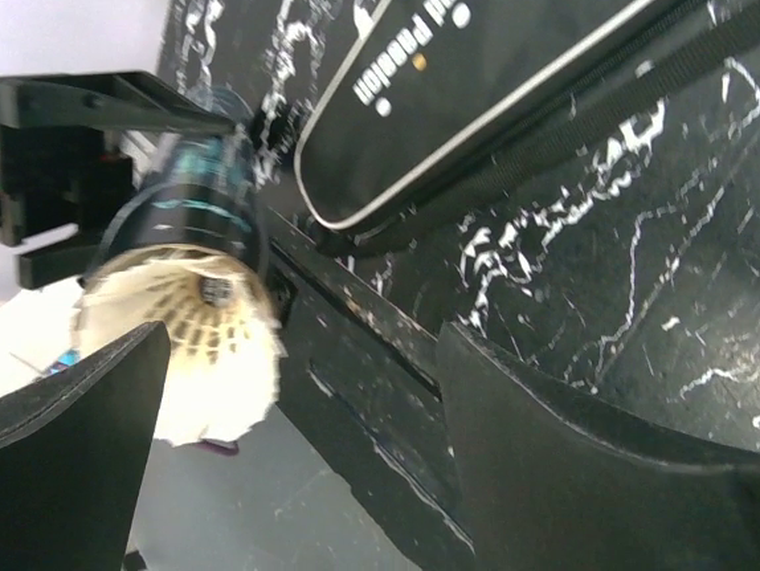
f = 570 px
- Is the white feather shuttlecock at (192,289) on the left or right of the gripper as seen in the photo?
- left
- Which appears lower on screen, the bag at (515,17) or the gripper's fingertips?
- the gripper's fingertips
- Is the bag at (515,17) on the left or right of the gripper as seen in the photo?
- right
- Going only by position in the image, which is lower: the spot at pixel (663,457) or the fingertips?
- the spot at pixel (663,457)
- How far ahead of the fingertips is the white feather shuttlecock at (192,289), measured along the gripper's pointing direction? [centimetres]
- approx. 3.6 centimetres
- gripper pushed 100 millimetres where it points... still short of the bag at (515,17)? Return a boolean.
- true
